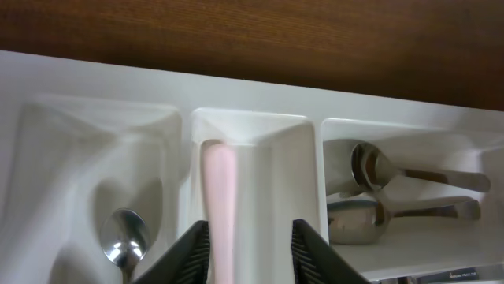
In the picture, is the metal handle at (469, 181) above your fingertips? Yes
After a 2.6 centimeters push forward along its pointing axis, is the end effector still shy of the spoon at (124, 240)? Yes
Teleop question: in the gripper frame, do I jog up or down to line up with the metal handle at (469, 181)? Down
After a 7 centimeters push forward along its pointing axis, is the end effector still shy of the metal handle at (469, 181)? Yes
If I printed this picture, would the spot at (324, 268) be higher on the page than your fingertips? No
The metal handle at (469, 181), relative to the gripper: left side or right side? Right
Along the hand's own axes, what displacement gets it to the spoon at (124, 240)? Left by 7.3 centimeters, down by 4.3 centimeters and forward by 3.6 centimeters
